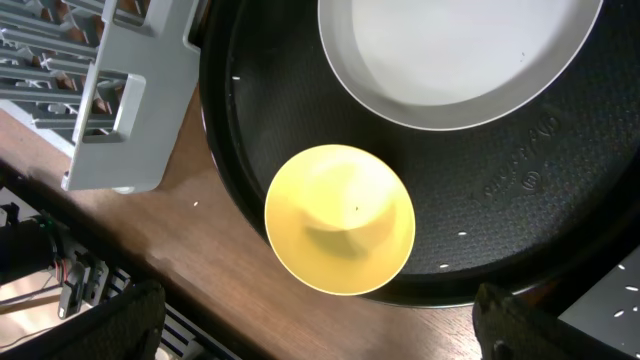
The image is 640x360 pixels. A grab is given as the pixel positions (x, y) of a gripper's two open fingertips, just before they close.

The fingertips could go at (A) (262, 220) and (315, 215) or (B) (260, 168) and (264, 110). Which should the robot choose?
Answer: A

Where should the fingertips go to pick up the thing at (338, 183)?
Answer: [[353, 225], [432, 254]]

